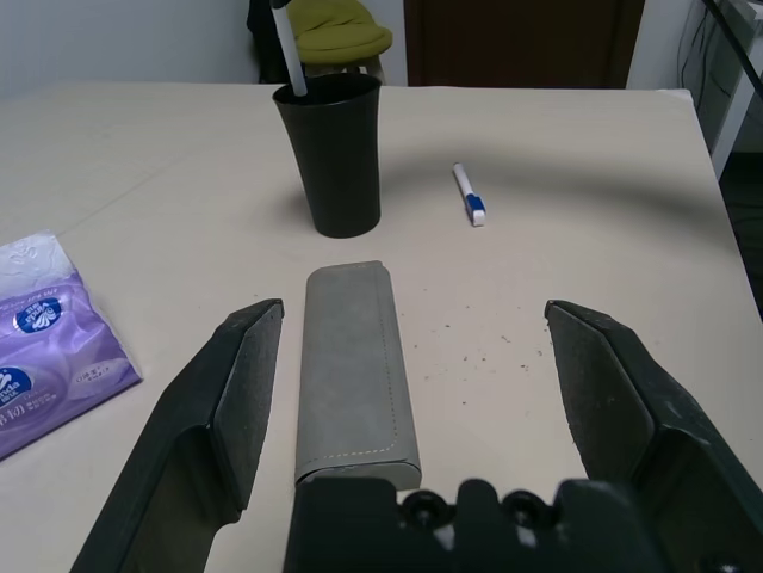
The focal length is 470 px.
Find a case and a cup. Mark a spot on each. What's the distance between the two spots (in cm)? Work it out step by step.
Case: at (354, 371), depth ≈ 24.7 cm
Cup: at (330, 154), depth ≈ 34.5 cm
Offset across the image ≈ 14.5 cm
Depth offset = 34.5 − 24.7 = 9.8 cm
Straight-line distance = √(offset across the image² + depth offset²) = √(14.5² + 9.8²) = 17.5 cm
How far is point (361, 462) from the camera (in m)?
0.21
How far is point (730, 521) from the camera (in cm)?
6.6
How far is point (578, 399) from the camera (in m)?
0.10
